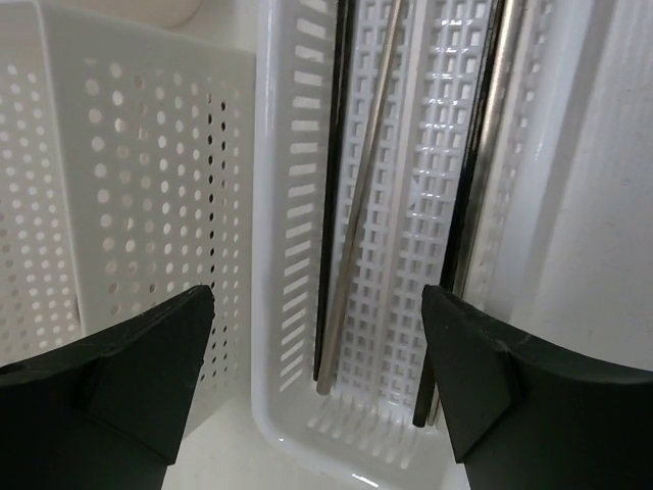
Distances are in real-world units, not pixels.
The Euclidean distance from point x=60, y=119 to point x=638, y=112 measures 188 mm.
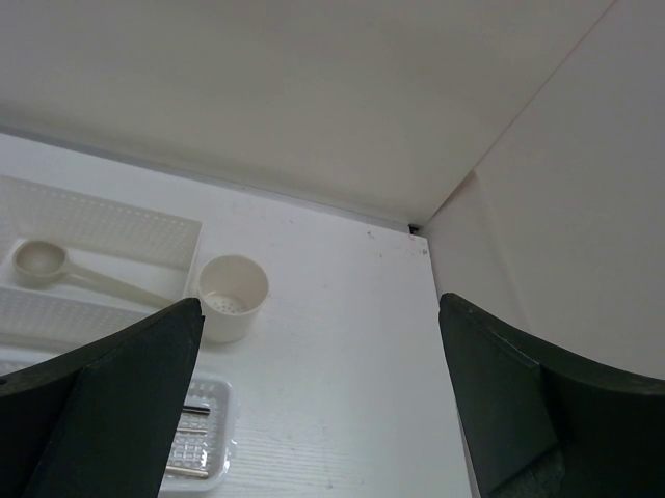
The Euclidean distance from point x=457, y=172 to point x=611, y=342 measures 340 mm.
